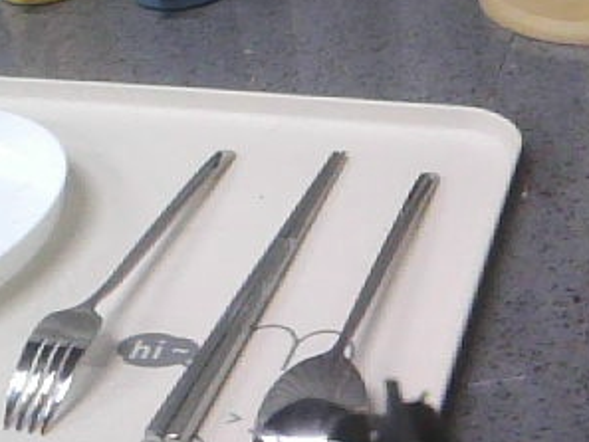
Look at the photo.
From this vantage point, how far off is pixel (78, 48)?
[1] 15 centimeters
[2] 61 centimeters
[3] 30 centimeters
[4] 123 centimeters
[2] 61 centimeters
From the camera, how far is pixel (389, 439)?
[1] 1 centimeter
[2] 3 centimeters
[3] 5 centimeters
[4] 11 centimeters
[4] 11 centimeters
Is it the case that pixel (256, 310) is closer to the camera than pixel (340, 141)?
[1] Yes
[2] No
[1] Yes
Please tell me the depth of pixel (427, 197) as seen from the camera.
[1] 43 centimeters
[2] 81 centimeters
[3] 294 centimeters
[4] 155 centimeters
[1] 43 centimeters
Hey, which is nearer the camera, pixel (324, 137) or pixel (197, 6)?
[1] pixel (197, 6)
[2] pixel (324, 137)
[2] pixel (324, 137)
